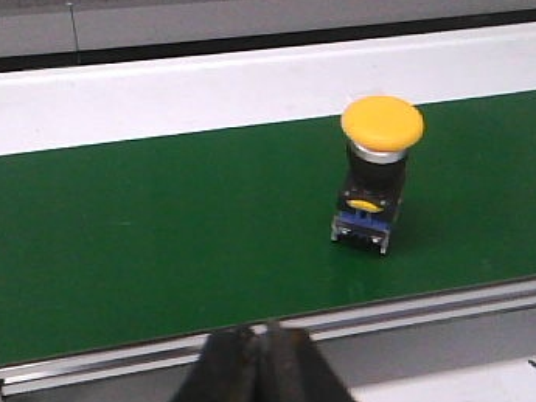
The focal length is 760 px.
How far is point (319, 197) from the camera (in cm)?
42.6
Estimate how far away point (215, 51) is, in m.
0.66
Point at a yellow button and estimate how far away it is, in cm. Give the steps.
Location: (381, 123)
Opposite edges: (342, 124), (423, 124)
Span in pixels = 423 − 342 = 81 px
Actual span ≈ 3.8 cm
Depth = focal length × actual span / span in pixels = 760 × 3.8 / 81 = 35.7 cm
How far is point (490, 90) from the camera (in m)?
0.63
